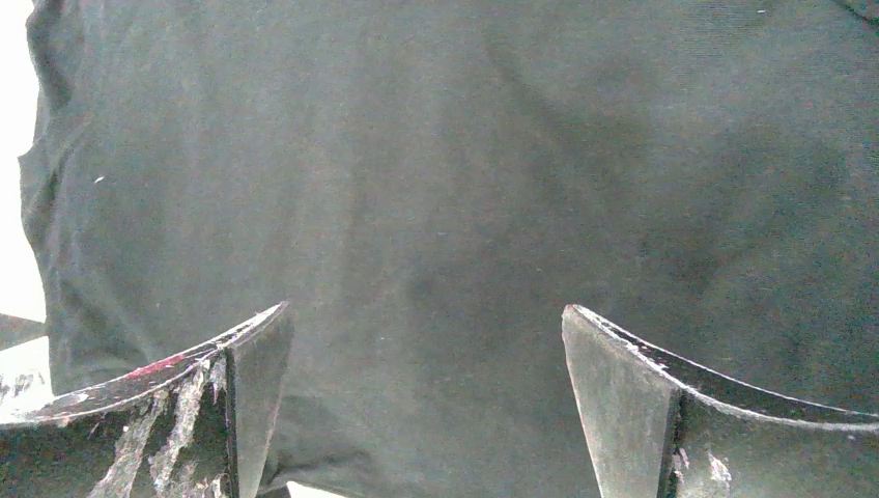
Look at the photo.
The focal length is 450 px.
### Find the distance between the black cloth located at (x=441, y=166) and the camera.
~19.8 cm.

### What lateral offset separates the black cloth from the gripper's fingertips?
Right: 0.5 cm.

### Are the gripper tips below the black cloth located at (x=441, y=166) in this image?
Yes.

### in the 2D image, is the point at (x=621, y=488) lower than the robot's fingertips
Yes.

